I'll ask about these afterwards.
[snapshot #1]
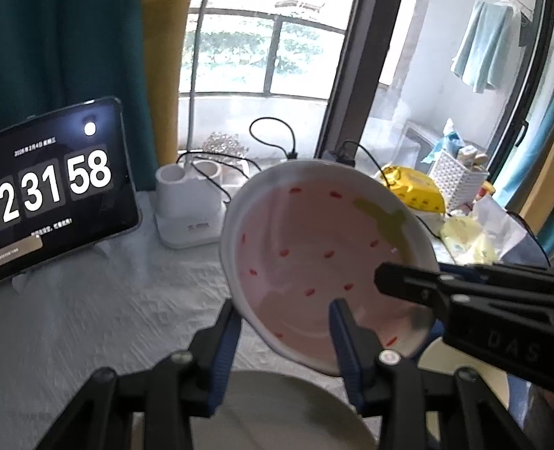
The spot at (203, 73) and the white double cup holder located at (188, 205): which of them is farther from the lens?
spot at (203, 73)

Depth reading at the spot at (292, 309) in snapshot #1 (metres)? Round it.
0.15

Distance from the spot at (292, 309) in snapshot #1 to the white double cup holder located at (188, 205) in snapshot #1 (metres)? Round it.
0.24

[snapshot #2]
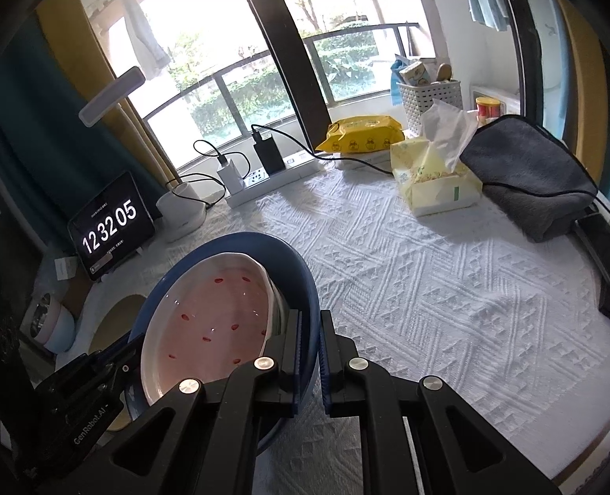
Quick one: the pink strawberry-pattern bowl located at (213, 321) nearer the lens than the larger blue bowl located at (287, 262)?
nope

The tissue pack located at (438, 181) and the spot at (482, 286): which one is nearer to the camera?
spot at (482, 286)

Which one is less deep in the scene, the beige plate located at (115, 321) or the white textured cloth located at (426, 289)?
white textured cloth

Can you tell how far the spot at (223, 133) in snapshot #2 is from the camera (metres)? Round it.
1.80

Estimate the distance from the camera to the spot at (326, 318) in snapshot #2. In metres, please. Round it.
0.11

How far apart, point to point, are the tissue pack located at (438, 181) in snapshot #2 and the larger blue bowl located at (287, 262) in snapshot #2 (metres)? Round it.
0.20

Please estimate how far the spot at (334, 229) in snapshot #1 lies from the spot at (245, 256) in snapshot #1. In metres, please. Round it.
0.06

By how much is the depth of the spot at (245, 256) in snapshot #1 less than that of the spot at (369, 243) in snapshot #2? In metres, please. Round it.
0.12

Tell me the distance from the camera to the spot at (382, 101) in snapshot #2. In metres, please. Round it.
1.67

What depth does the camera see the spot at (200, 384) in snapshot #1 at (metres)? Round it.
0.07

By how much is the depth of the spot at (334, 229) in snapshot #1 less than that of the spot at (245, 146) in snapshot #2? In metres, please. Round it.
1.64

